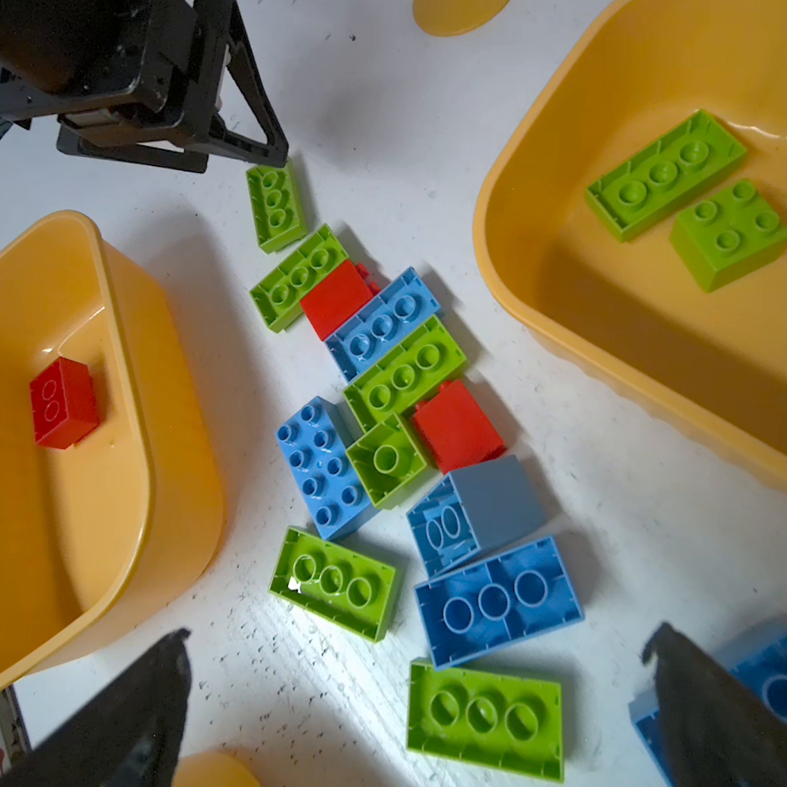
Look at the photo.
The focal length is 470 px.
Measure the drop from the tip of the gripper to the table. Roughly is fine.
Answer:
13 cm
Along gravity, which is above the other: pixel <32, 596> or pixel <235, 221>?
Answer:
pixel <32, 596>
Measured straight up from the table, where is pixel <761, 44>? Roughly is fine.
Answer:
4 cm
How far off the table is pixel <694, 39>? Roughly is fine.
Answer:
4 cm
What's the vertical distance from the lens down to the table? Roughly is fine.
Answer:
23 cm
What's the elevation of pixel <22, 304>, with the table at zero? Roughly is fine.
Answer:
4 cm
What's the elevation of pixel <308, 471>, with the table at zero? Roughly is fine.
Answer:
2 cm
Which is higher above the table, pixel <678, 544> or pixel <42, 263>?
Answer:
pixel <42, 263>
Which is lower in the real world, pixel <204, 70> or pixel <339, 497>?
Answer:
pixel <339, 497>
